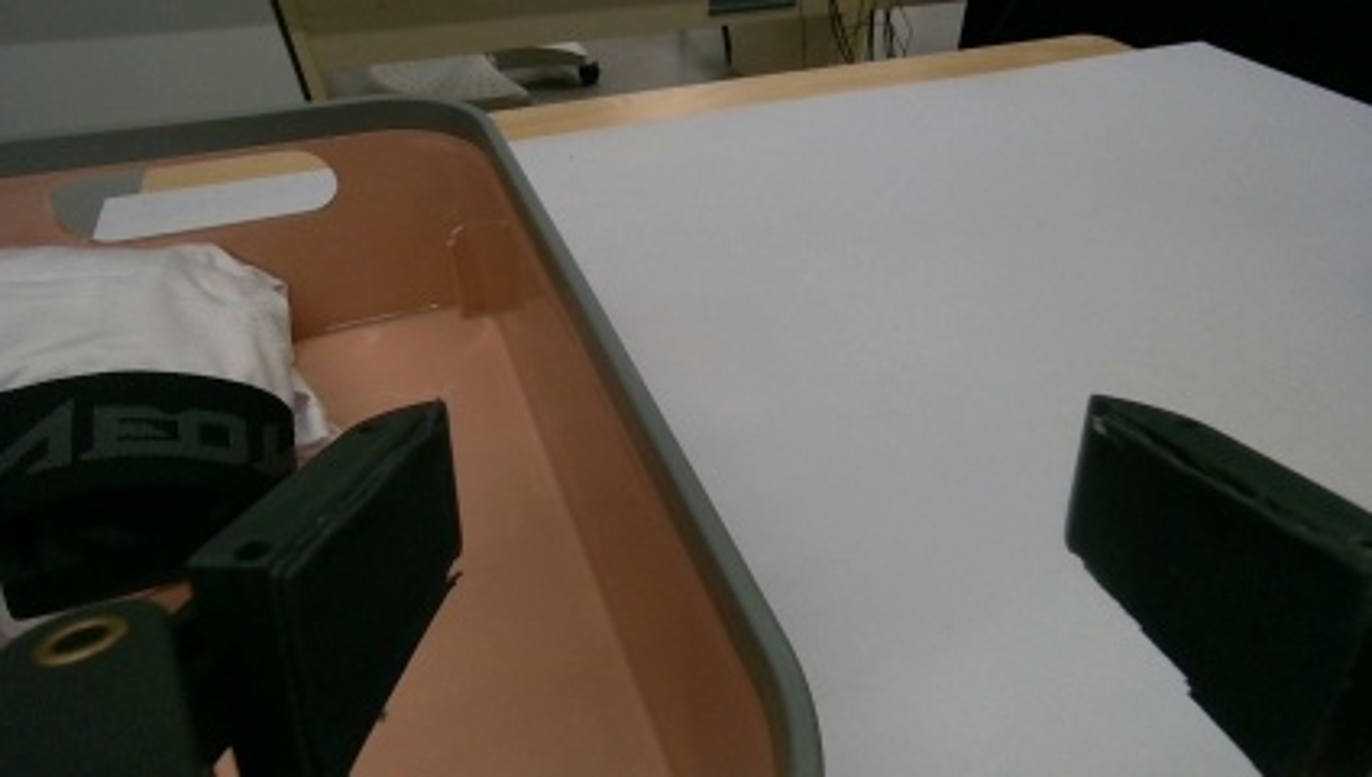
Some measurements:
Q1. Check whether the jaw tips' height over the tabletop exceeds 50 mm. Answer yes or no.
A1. Yes.

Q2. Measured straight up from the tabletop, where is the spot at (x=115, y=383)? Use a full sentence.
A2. The spot at (x=115, y=383) is 75 mm above the tabletop.

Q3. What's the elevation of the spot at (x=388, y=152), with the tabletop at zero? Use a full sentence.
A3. The spot at (x=388, y=152) is 72 mm above the tabletop.

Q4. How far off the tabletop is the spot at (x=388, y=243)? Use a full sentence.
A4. The spot at (x=388, y=243) is 38 mm above the tabletop.

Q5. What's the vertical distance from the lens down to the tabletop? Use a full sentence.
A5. The lens's height over the tabletop is 190 mm.

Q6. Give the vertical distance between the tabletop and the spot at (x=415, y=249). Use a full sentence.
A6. Relative to the tabletop, the height of the spot at (x=415, y=249) is 34 mm.

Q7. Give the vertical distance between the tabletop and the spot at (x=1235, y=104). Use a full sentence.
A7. The spot at (x=1235, y=104) is 0 mm above the tabletop.

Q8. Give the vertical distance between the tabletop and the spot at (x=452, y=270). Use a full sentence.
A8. Measured up from the tabletop, the spot at (x=452, y=270) is at 27 mm.

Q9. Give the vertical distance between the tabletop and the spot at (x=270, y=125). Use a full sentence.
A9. Relative to the tabletop, the height of the spot at (x=270, y=125) is 86 mm.

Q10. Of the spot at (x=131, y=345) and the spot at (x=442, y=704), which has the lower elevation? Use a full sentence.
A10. The one that's lower is the spot at (x=442, y=704).

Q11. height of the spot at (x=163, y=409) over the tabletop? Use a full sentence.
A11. Measured up from the tabletop, the spot at (x=163, y=409) is at 70 mm.

